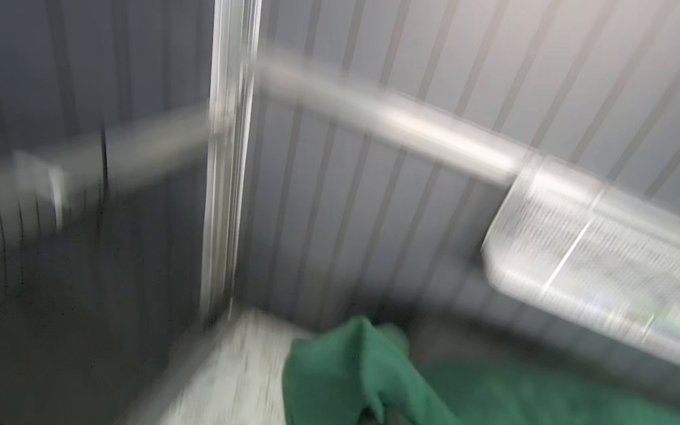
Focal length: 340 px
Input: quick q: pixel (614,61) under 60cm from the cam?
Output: yes
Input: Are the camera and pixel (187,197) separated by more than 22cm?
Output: yes
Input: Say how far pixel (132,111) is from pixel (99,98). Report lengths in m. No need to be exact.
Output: 0.04m
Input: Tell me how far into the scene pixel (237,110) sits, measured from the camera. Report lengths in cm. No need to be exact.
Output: 53cm
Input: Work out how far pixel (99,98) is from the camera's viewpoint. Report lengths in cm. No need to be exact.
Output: 35cm
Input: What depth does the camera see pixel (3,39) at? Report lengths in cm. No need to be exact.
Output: 27cm
